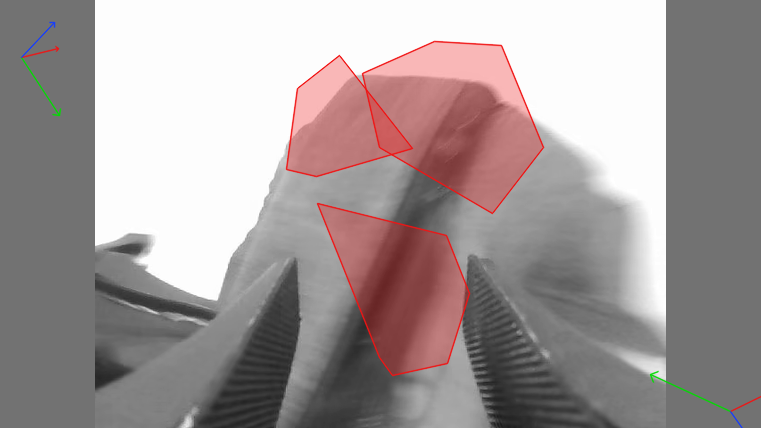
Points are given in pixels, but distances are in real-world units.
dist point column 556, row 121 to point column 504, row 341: 20.7 cm
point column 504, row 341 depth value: 8.9 cm
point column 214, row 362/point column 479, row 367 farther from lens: point column 479, row 367
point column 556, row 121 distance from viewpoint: 26.5 cm
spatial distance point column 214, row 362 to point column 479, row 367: 6.3 cm
